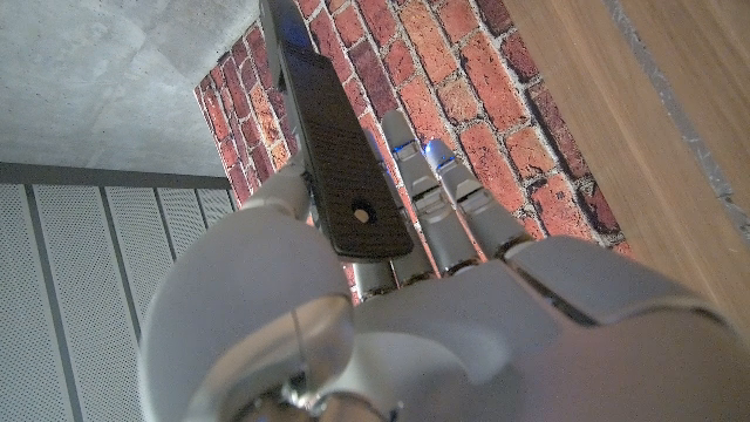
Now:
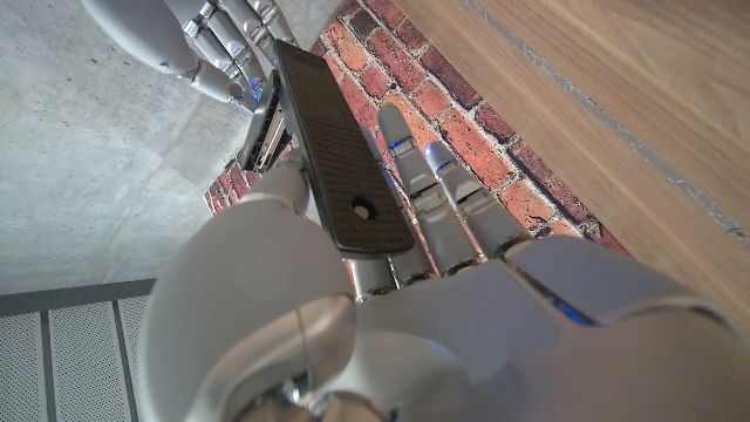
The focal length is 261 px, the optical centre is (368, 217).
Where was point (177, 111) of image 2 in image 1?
out of view
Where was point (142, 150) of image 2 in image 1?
[122, 20]
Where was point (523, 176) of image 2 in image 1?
[534, 122]
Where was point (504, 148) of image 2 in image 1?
[523, 88]
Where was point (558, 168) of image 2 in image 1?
[572, 118]
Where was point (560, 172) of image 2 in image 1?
[573, 124]
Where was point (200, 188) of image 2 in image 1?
[190, 80]
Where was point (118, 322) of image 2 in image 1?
[108, 212]
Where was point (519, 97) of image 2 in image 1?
[556, 26]
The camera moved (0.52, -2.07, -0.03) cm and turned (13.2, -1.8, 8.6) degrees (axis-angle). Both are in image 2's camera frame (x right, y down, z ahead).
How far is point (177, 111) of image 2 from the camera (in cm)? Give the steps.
Same point in image 1: out of view, so can't triangulate
Depth ≈ 77.1 cm
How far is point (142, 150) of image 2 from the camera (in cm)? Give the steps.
Same point in image 1: (122, 20)
Lens distortion: small, but non-square pixels can throw off triangulation
Depth ≈ 79.9 cm
